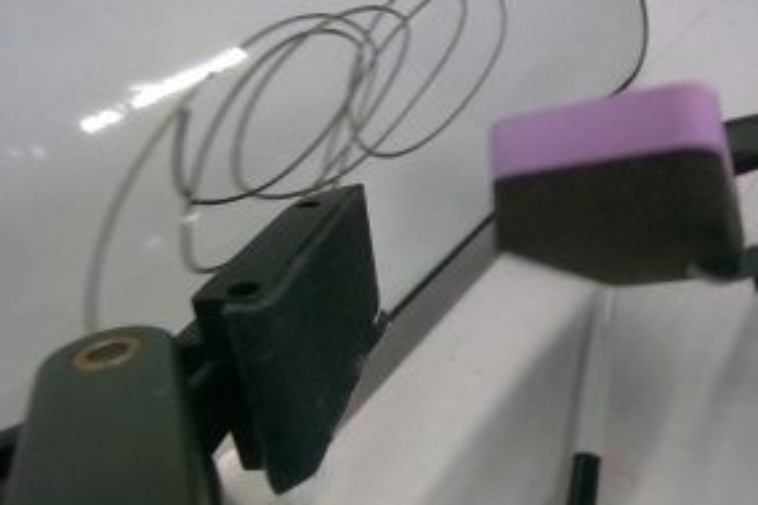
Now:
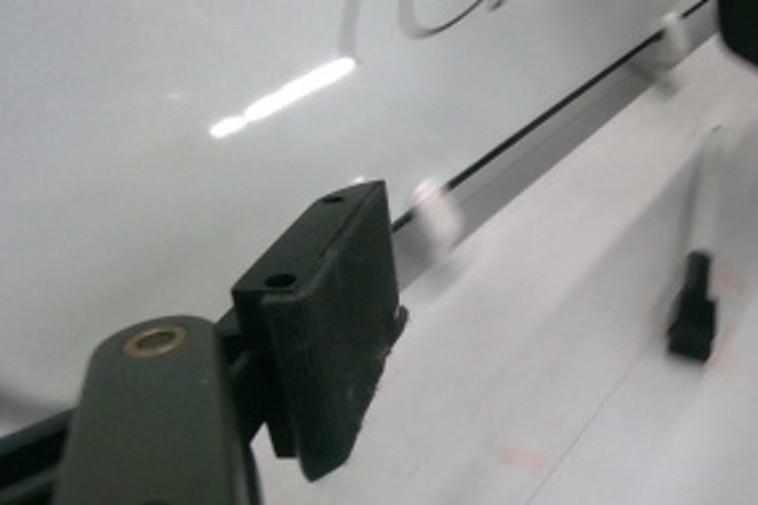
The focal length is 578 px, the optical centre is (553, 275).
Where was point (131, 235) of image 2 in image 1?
out of view
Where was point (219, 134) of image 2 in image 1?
out of view
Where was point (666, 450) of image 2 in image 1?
out of view
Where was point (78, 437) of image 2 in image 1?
on the gripper
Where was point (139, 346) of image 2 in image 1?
on the gripper
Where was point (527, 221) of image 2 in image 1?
[386, 427]
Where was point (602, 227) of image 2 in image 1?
[477, 421]
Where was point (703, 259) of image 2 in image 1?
[590, 463]
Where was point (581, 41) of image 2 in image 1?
[445, 204]
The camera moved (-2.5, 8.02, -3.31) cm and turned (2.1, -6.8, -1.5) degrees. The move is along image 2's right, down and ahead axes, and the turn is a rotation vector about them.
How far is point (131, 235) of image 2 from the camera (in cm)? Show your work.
In image 1: out of view, so can't triangulate
Estimated depth ≈ 13.3 cm
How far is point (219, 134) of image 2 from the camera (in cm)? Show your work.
In image 1: out of view, so can't triangulate
Estimated depth ≈ 14.5 cm
